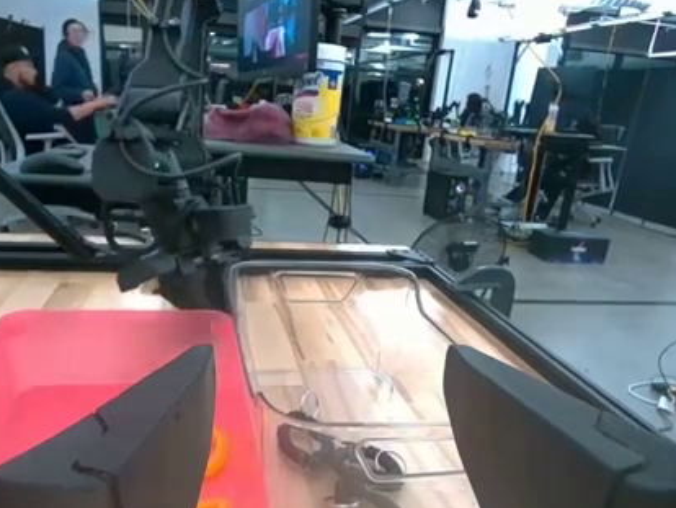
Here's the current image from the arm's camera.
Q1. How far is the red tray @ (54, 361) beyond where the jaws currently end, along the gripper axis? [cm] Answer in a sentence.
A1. Measured along the approach axis, the fingertips are short of the red tray by 29.3 centimetres.

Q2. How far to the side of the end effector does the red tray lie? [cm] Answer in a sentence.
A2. Seen from the wrist camera, the red tray is offset from the fingertips by 20.4 centimetres to the left.

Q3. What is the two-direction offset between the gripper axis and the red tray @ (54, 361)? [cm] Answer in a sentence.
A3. To center the red tray @ (54, 361) on the tool axis, the gripper moves 20.4 centimetres to the left and 16.7 centimetres down.

